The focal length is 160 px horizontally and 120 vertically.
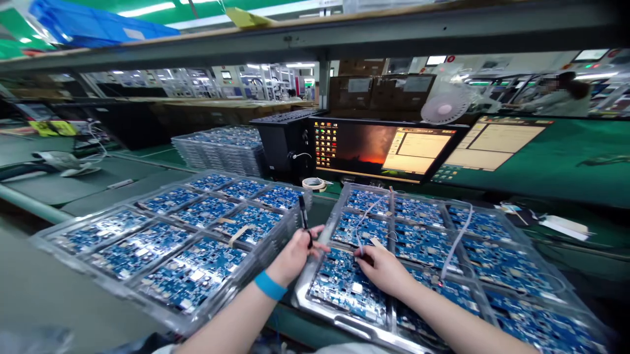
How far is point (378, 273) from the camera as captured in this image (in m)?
0.267

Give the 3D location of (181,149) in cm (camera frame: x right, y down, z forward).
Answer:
(-70.1, -18.0, 78.4)

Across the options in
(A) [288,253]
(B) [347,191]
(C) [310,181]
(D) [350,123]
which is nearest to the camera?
(A) [288,253]

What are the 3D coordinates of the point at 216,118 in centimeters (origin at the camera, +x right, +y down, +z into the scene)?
(-78.4, -57.9, 116.3)

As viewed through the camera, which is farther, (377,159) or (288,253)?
(377,159)

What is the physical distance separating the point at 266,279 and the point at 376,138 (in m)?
0.530

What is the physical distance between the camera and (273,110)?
110.3cm

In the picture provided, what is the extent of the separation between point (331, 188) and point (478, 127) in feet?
1.729

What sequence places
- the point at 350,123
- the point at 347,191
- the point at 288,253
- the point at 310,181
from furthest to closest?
the point at 310,181 > the point at 347,191 > the point at 350,123 > the point at 288,253

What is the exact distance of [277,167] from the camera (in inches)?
26.02

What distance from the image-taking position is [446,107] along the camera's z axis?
385 millimetres

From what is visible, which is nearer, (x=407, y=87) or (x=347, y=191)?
(x=347, y=191)

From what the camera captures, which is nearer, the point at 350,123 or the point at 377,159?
the point at 350,123

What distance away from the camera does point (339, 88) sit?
79.3cm

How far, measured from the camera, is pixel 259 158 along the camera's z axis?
69.4 centimetres

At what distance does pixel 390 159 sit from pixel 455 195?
1.434ft

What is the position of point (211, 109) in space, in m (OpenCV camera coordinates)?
(-0.807, -0.653, 1.150)

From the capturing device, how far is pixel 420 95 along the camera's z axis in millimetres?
734

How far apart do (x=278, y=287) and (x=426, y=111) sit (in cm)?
59.0

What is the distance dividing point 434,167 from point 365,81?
24.78 inches

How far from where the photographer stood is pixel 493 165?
49.2 cm

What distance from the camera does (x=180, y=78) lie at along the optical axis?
4.245 m

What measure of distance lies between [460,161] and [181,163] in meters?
1.358
